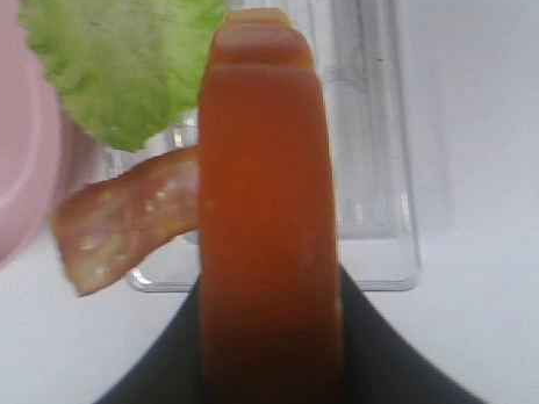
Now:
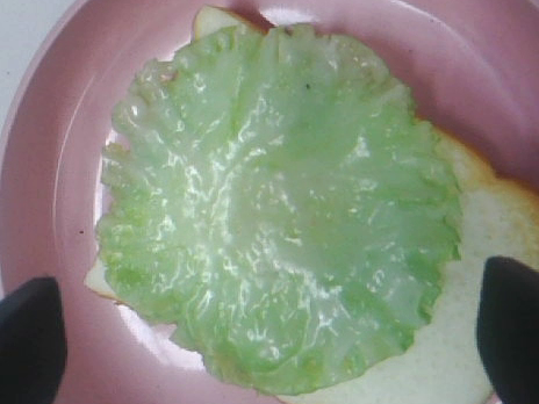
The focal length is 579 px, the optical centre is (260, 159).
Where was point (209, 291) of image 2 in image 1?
out of view
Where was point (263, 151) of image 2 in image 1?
out of view
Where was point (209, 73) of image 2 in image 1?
out of view
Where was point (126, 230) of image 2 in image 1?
out of view
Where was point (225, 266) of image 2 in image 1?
out of view
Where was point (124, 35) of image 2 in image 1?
out of view
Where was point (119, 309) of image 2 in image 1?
out of view
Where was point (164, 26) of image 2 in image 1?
out of view
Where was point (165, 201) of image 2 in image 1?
out of view
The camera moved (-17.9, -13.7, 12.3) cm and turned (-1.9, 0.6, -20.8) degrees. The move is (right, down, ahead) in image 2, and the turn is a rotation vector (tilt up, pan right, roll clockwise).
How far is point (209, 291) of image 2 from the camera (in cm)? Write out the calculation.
Same point in image 1: out of view, so can't triangulate
Depth ≈ 18.8 cm
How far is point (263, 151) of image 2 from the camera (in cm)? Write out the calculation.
Same point in image 1: out of view, so can't triangulate
Depth ≈ 17.7 cm
